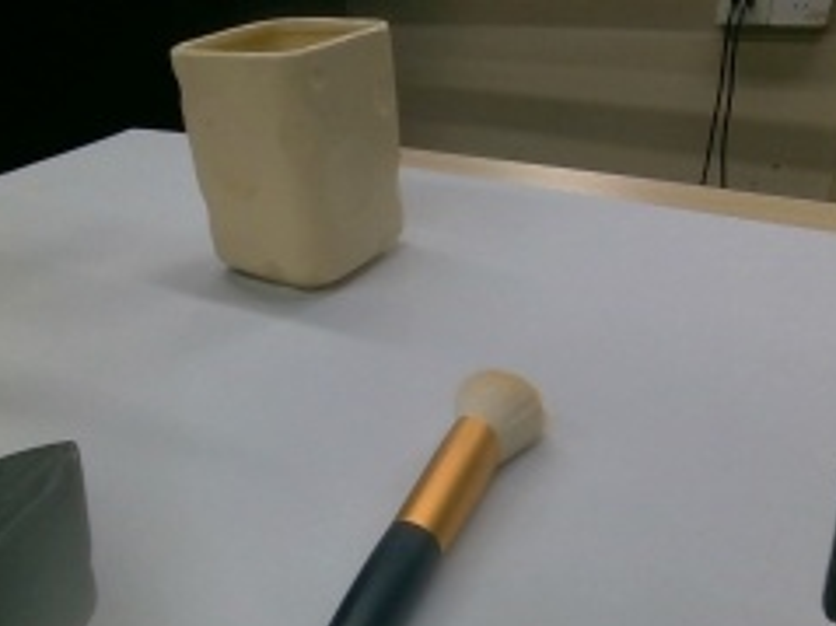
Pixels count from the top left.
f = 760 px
Operator: A robot computes the horizontal offset from the cup to the copper ferrule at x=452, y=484 in image pixels, with x increasing rightward. Is that offset positive or negative?
A. positive
B. negative
Robot: A
Operator: A person stands opposite the camera, facing it. Is 'reach right from the copper ferrule' the right advice for getting the cup?
A. no
B. yes
Robot: B
